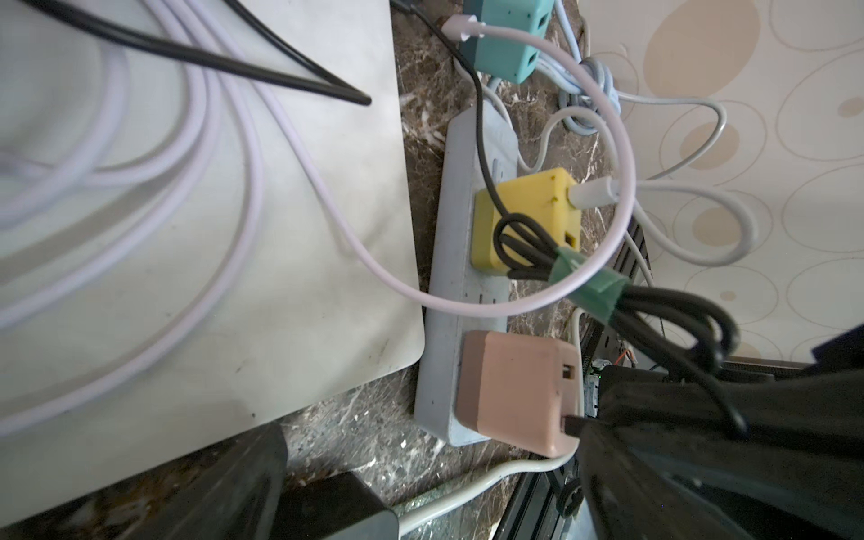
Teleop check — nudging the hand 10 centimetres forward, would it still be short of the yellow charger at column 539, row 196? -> no
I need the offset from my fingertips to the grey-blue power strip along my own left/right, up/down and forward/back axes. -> The fingertips need to go 1.8 centimetres right, 1.3 centimetres up and 7.4 centimetres forward.
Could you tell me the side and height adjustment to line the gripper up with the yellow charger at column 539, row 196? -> I'd say 4.9 centimetres right and 5.4 centimetres up.
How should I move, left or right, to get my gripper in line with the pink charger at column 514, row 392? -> I'm going with right.
